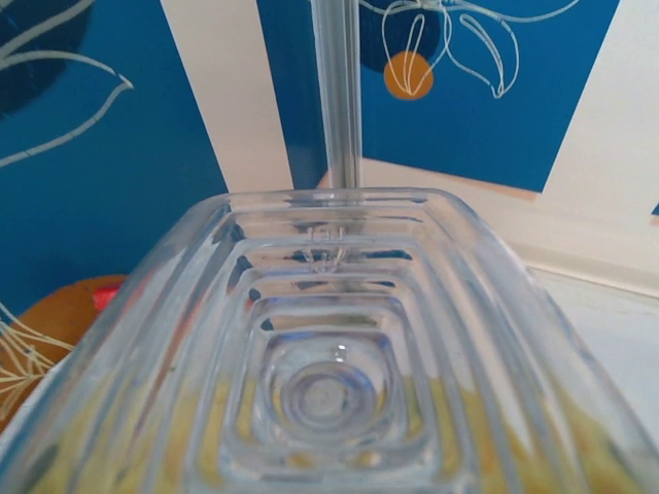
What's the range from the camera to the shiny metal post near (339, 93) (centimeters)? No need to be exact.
That's 52 centimeters.
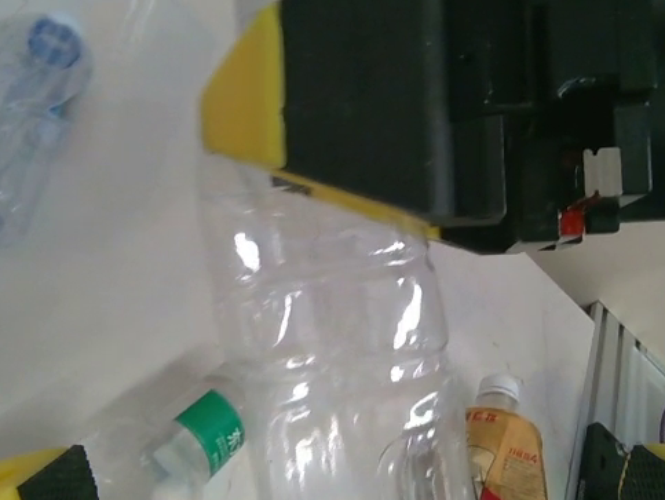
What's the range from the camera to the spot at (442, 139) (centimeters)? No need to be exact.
That's 11 centimeters.
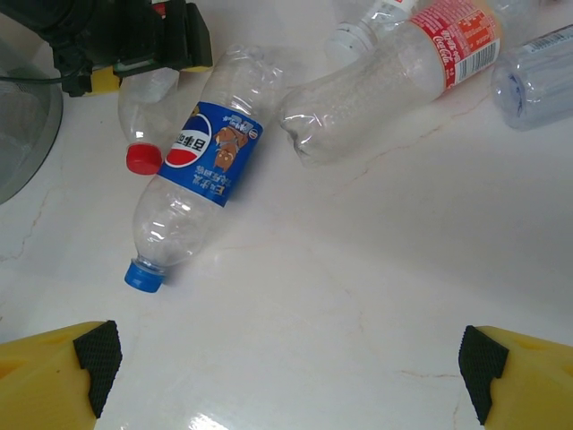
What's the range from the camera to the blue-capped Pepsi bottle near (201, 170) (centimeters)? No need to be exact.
That's 28 centimeters.
